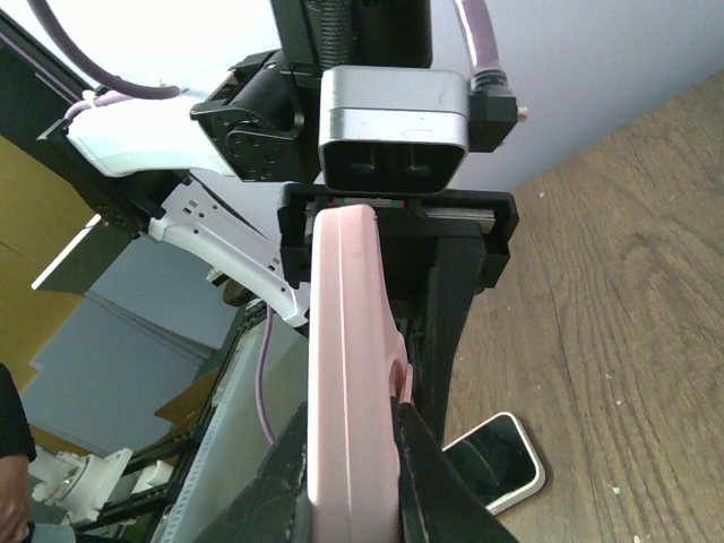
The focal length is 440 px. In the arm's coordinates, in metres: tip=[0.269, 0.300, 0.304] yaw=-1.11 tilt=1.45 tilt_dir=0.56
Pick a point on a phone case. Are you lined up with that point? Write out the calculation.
Phone case: pixel (346, 373)
Where the gripper would land if lowered straight down: below the image
Gap right in the image ≈ 0.017 m
Gap up in the image ≈ -0.012 m, ignoring height (the point only appears above the landing spot because of the viewpoint)
Image right, in the arm's axes = (cos(yaw), sin(yaw)) = (cos(-1.11), sin(-1.11)) = (0.445, -0.896)
Image up, in the arm's axes = (-sin(yaw), cos(yaw)) = (0.896, 0.445)
Move = gap right × image right + gap up × image up = 0.017 × (0.445, -0.896) + (-0.012) × (0.896, 0.445) = (-0.003, -0.021) m
Target = tip + move = (0.269, 0.300) + (-0.003, -0.021) = (0.266, 0.279) m
Length of the move = √((-0.003)² + (-0.021)²) = 0.021 m
Lined up (within 0.02 m)? 0.021 ≥ 0.02, so no
